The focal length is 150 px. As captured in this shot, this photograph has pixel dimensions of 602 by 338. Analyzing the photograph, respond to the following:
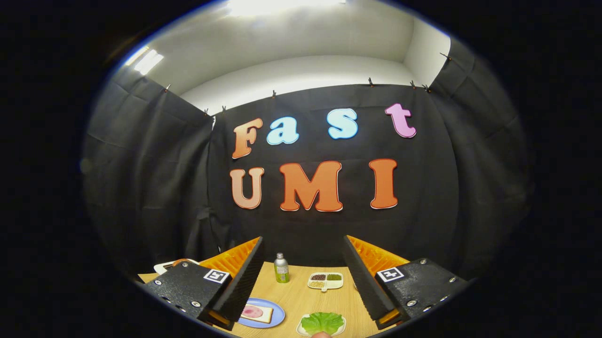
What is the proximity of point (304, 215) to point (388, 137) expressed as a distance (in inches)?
29.95

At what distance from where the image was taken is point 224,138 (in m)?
1.264

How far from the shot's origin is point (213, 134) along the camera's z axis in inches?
52.63

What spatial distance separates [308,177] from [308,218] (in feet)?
0.941

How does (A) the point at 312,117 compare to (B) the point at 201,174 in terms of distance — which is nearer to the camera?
(A) the point at 312,117

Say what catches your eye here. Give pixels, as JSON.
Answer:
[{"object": "small white tray", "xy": [340, 330]}, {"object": "leafy greens", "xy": [322, 322]}, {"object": "blue plate", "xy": [275, 313]}]

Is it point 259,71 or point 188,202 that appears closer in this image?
point 188,202

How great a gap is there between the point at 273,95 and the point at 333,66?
1.680 m

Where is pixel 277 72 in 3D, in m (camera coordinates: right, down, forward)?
(-0.515, -2.156, 2.209)

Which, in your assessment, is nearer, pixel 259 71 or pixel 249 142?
pixel 249 142

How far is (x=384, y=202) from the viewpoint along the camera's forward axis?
0.781 m

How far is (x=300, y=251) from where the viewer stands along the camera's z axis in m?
0.854

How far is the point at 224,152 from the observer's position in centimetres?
122.1

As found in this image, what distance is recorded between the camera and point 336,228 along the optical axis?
82.2cm

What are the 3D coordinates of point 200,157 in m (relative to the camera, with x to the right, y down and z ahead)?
(-0.979, -0.188, 1.192)

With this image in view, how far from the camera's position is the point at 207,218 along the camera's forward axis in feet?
3.535

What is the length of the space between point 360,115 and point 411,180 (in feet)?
1.935

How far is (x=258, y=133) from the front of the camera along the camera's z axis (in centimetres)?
112.1
